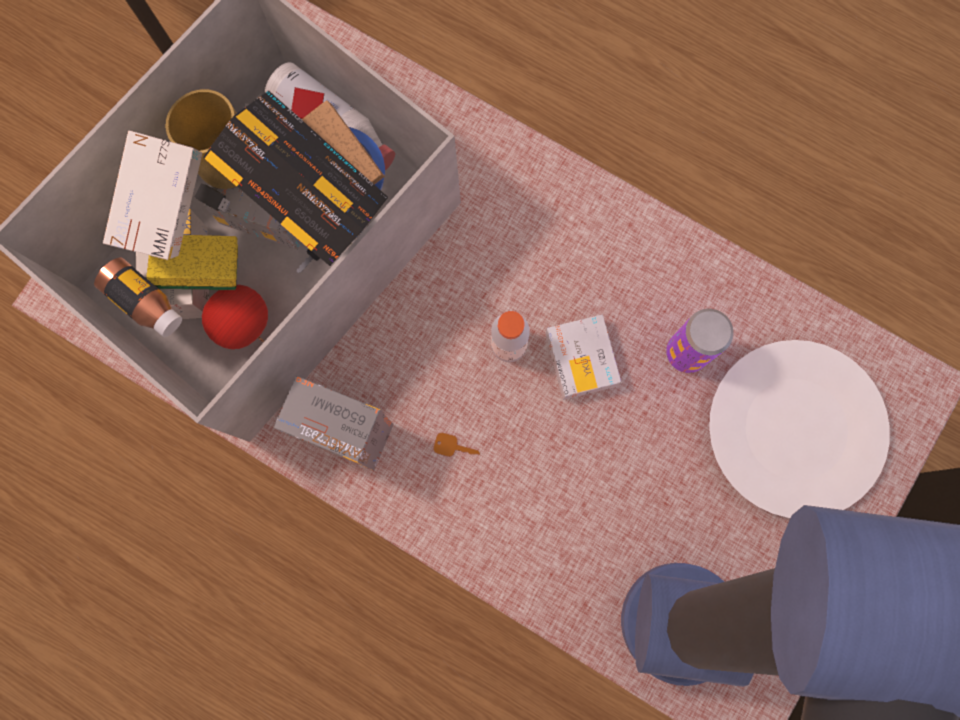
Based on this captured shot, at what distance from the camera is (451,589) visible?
1.813 meters

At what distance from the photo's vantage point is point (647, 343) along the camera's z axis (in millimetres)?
1236

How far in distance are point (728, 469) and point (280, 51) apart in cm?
76.4

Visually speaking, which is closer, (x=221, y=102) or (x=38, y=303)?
(x=221, y=102)

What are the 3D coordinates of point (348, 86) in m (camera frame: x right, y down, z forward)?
(-0.155, -0.322, 1.173)

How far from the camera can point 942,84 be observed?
6.449 feet

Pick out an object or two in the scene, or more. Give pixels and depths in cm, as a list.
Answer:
- box [295, 176]: 99.3 cm
- key [450, 445]: 121.5 cm

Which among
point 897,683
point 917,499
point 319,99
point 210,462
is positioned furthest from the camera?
point 210,462

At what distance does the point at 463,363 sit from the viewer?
4.052ft

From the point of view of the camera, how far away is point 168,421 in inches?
73.68

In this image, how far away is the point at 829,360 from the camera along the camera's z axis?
121.7 centimetres

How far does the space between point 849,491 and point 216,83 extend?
0.901m

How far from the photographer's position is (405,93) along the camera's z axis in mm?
1296

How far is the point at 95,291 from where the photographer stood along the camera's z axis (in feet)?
4.111

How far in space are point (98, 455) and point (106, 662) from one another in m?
0.375

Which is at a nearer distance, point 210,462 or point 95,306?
point 95,306

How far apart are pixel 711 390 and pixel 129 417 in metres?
1.148

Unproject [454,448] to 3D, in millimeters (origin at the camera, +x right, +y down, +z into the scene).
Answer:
(-31, 108, 1214)
